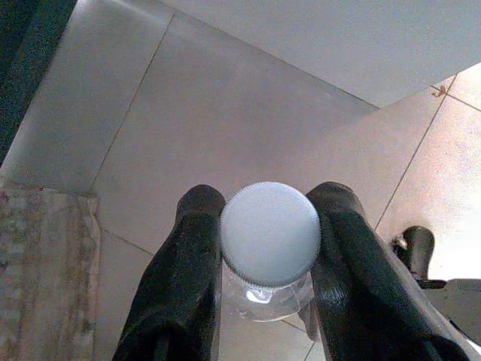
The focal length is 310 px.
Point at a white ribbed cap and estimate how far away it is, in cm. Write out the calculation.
Location: (269, 222)
Edges: (270, 182), (270, 286)
Span in pixels = 286 − 182 = 104 px
Actual span ≈ 2.7 cm
Distance = focal length × actual span / span in pixels = 310 × 2.7 / 104 = 8.0 cm
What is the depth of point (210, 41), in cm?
66.3
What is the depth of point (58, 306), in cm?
68.4
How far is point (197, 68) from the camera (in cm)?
66.7
